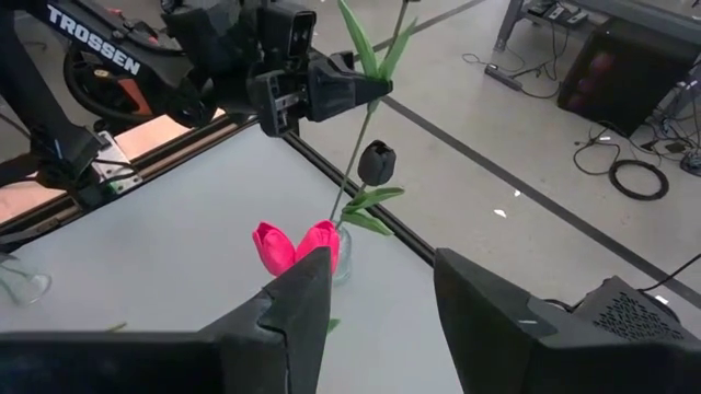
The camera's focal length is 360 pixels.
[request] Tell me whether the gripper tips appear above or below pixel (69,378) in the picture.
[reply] Above
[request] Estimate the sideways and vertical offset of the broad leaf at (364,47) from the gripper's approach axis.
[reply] 0.1 cm right, then 7.3 cm up
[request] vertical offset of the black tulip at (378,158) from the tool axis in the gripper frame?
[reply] 2.0 cm down
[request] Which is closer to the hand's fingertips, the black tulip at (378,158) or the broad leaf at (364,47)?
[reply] The black tulip
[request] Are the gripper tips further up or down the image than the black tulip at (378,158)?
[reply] Down
